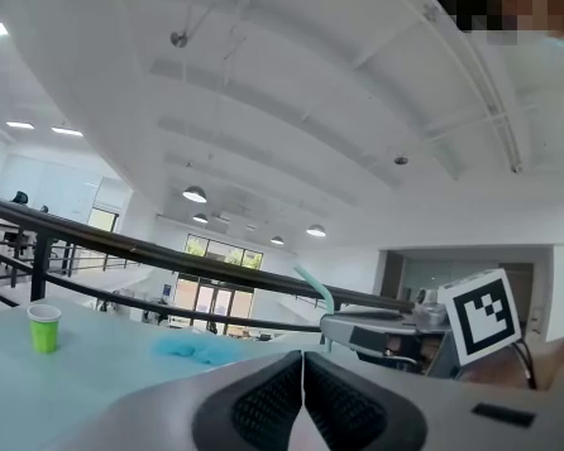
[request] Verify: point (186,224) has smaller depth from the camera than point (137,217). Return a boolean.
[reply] false
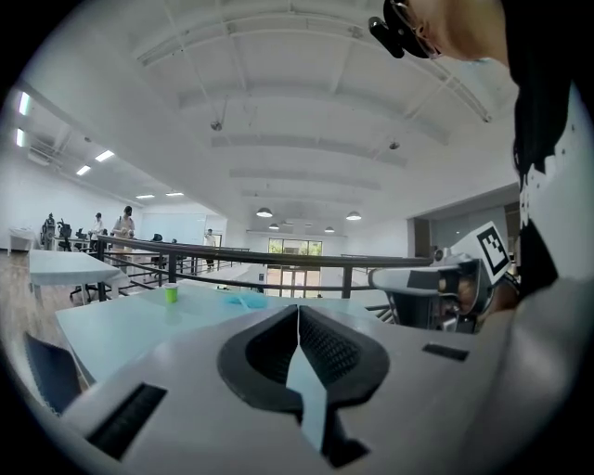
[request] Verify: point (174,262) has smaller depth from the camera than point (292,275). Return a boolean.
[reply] true
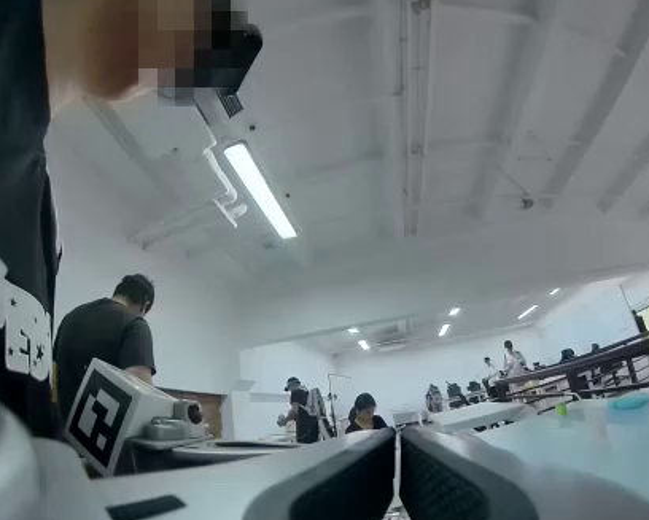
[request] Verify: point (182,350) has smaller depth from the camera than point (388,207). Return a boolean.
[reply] true
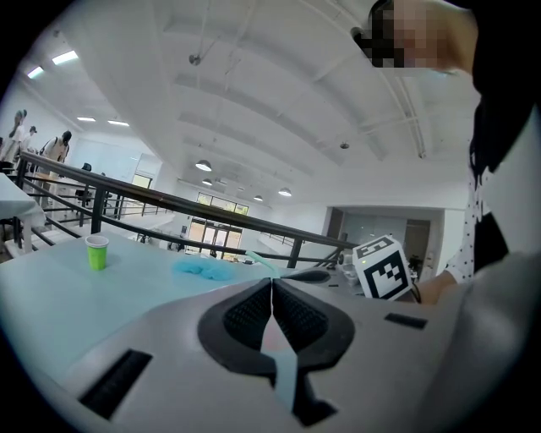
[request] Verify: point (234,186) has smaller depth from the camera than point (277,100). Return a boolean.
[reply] false
